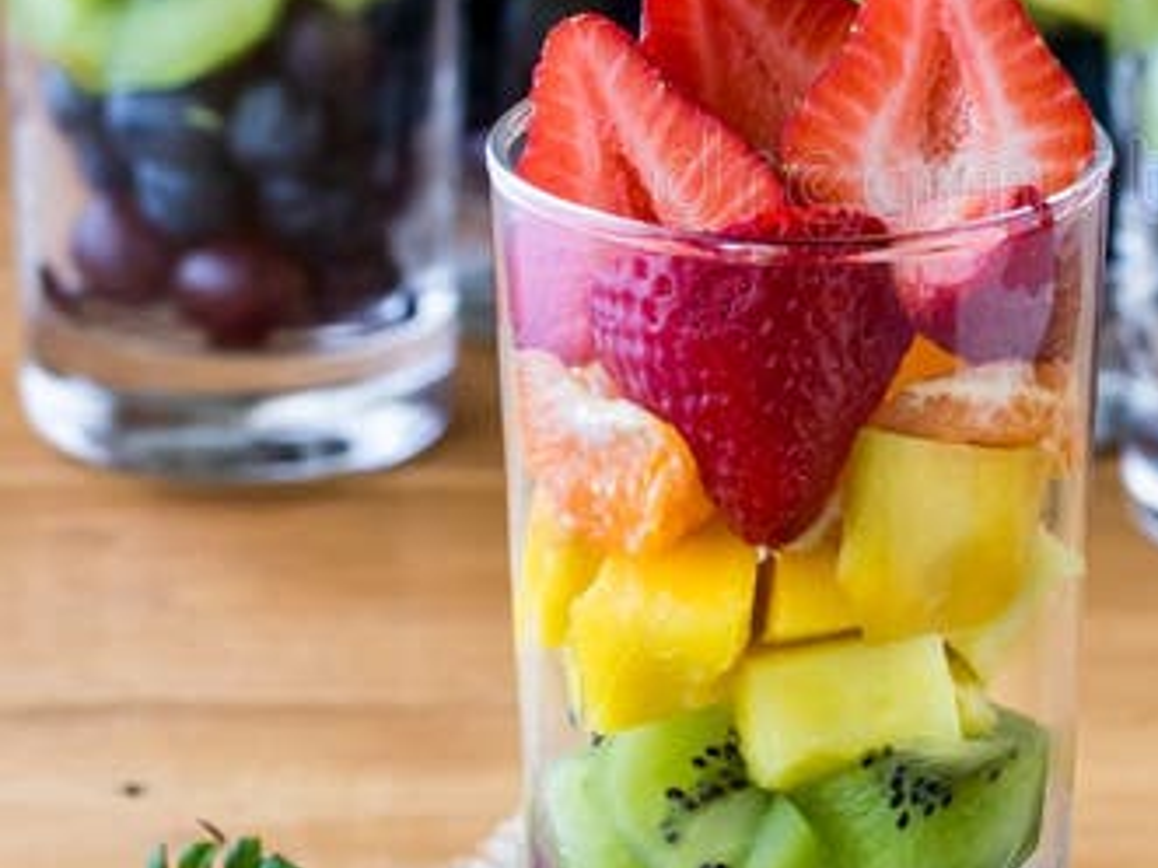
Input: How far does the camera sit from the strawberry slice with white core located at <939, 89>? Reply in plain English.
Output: It's about 74.8 centimetres away.
